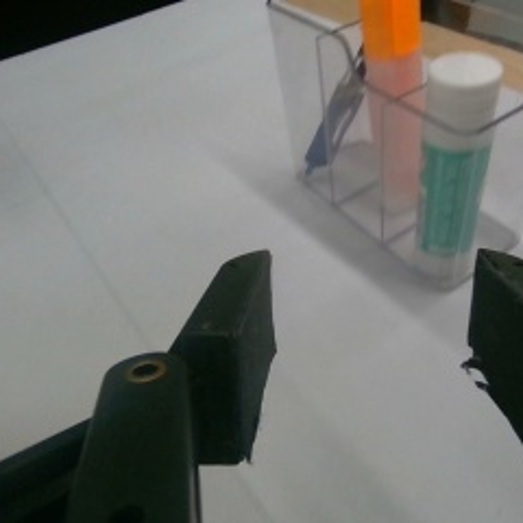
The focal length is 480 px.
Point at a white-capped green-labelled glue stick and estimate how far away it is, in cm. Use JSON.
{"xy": [465, 73], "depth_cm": 16.5}
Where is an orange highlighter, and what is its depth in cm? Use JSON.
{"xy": [397, 136], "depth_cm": 18.7}
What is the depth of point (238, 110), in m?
0.35
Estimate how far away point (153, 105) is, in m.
0.37
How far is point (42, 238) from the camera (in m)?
0.27
